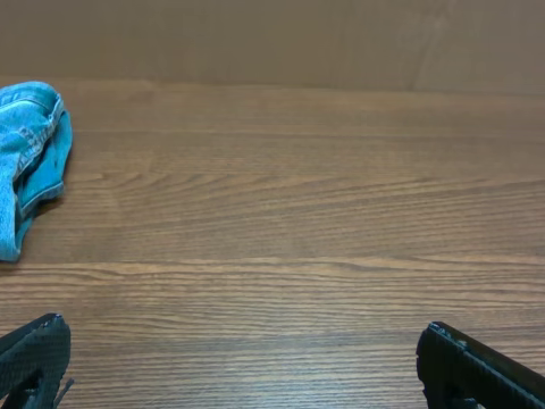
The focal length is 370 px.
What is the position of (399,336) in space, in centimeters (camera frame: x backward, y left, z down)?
(-27.3, -9.1, 9.6)

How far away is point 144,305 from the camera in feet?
0.867

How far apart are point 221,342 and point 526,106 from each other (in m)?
0.670

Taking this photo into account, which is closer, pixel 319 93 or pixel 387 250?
pixel 387 250

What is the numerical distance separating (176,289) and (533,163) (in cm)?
48.3

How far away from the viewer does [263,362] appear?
244 millimetres

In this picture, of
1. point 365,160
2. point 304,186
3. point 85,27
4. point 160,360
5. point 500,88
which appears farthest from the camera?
point 500,88

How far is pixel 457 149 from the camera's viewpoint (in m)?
0.505

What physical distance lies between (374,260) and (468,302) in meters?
0.079

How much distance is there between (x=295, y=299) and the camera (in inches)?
11.28

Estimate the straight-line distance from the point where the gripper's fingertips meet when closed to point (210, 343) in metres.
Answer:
0.169

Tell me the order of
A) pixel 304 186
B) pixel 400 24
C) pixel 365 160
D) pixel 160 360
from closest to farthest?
pixel 160 360
pixel 304 186
pixel 365 160
pixel 400 24

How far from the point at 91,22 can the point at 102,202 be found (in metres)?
0.311

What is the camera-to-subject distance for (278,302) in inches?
11.12

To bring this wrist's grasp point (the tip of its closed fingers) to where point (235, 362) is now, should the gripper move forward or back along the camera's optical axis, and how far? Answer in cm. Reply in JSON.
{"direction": "forward", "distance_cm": 14.7}

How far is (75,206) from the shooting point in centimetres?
33.3

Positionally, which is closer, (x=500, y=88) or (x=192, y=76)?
(x=192, y=76)

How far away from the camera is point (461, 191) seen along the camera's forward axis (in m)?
0.429

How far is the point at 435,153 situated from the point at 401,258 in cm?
21.4

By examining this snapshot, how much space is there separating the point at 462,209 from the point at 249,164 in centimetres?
23.4

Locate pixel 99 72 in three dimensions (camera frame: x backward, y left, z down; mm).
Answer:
(-546, 265, -203)

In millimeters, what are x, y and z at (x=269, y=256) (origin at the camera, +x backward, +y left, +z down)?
(-317, 3, 44)

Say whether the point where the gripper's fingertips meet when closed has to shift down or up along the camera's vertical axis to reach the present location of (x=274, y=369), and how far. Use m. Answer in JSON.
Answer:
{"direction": "down", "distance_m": 0.074}

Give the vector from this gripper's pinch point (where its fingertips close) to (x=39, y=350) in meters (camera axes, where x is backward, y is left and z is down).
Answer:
(0.016, 0.045, -0.001)

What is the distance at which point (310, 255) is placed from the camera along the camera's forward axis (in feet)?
1.065

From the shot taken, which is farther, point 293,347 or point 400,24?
point 400,24

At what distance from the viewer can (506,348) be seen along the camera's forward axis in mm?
279
